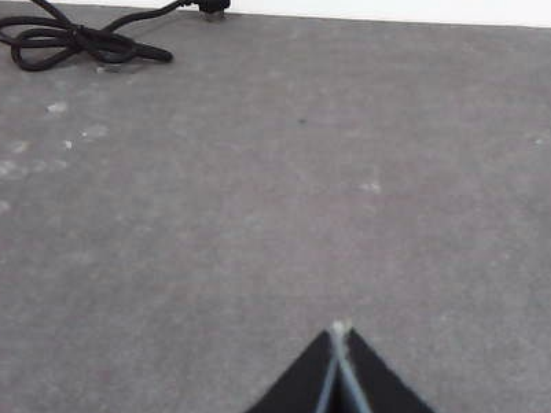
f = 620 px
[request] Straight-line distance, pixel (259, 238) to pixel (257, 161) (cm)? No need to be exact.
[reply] about 9 centimeters
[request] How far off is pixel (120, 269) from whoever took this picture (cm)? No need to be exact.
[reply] about 33 centimeters
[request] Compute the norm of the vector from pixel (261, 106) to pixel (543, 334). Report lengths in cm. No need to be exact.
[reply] about 30 centimeters
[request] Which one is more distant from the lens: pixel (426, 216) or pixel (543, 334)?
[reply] pixel (426, 216)
